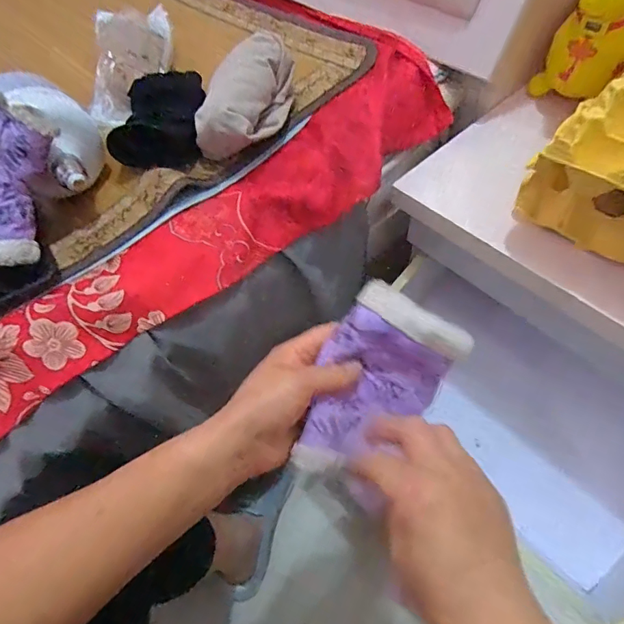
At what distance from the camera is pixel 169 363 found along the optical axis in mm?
392

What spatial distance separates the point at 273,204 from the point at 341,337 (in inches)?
6.60

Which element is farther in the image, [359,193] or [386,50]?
[386,50]

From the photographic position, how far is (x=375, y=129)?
433mm

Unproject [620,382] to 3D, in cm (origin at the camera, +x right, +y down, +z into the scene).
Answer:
(32.2, 7.3, 45.4)

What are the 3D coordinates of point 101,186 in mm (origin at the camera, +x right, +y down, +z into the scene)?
(-216, -129, 447)

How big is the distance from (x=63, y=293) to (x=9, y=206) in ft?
0.26

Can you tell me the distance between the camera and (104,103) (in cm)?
49.9

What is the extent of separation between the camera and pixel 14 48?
961 millimetres

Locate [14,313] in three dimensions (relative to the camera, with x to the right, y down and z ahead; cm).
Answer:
(-24.2, 0.1, 35.4)

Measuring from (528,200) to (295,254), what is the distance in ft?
0.75

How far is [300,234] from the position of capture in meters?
0.43

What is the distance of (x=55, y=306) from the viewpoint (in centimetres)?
36.0

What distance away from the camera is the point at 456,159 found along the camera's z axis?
1.552ft

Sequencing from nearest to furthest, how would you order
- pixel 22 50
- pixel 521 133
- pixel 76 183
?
pixel 76 183 < pixel 521 133 < pixel 22 50

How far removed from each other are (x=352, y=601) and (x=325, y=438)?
488 millimetres

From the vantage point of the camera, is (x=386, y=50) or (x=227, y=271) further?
(x=386, y=50)

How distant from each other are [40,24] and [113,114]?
2.603 feet

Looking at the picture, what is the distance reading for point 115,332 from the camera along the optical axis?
0.37 m

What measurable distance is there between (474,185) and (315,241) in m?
0.17

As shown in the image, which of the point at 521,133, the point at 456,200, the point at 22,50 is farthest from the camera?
the point at 22,50

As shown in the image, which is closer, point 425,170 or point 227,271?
point 227,271

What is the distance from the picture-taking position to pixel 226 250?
0.40m
